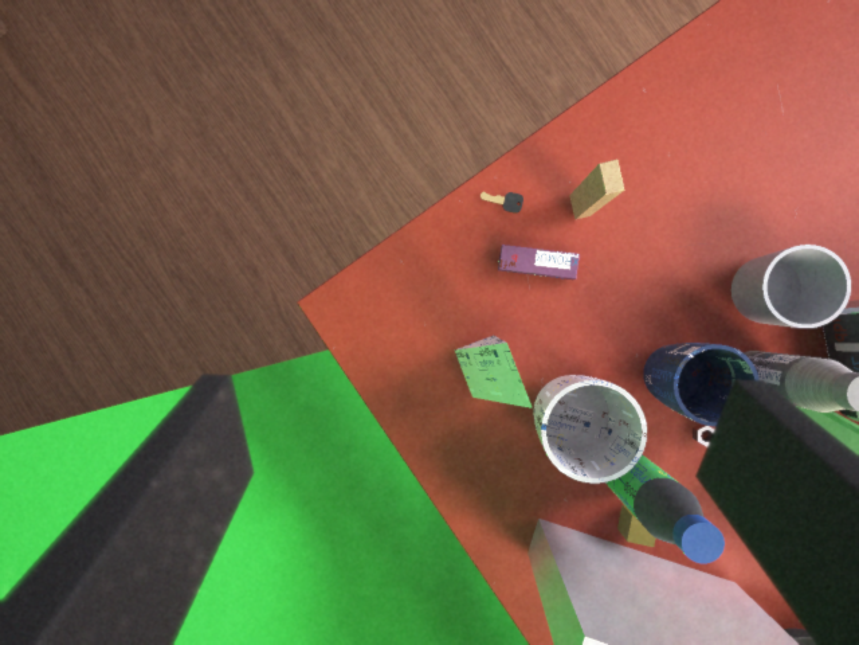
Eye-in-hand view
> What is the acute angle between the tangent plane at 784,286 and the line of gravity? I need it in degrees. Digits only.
90
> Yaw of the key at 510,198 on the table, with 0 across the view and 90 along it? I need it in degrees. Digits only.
14
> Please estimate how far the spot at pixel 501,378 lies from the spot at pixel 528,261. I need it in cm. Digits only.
14.3
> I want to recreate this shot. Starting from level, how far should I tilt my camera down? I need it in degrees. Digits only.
86
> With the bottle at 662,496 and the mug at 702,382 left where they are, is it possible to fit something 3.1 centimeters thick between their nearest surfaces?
Yes
